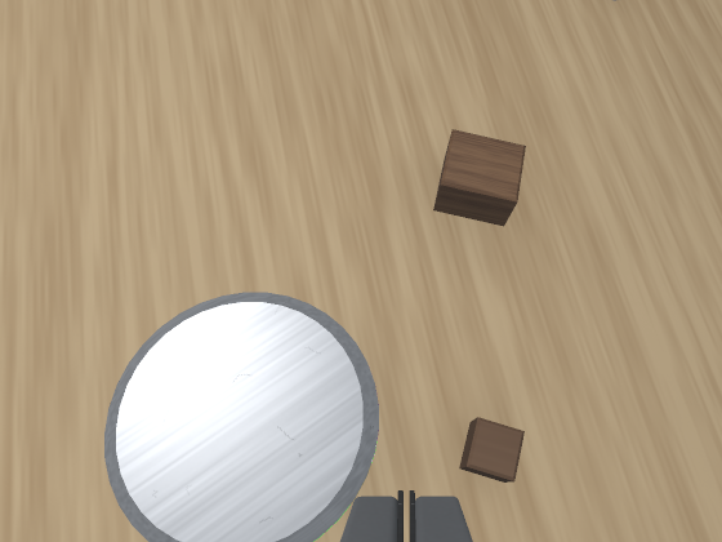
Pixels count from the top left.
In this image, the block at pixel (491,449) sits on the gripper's right.
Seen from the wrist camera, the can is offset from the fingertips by 39 millimeters to the left.
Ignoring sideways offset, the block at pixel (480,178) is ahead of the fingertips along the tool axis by 200 millimeters.
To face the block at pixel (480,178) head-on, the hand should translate 35 millimeters to the right and 41 millimeters up.
